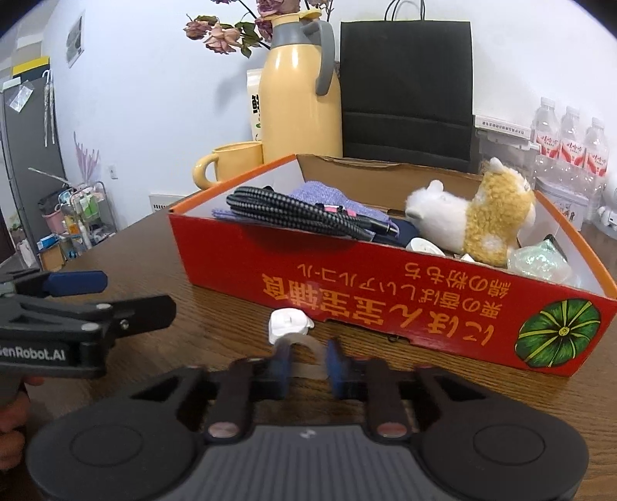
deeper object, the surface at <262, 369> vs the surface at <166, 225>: the surface at <166, 225>
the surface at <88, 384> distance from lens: 5.9 inches
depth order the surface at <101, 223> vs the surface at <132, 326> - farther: the surface at <101, 223>
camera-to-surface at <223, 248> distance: 7.7 inches
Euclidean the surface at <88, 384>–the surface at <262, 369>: 6.3 inches
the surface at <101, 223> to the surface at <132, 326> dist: 72.5 inches
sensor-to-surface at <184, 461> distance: 1.7 inches
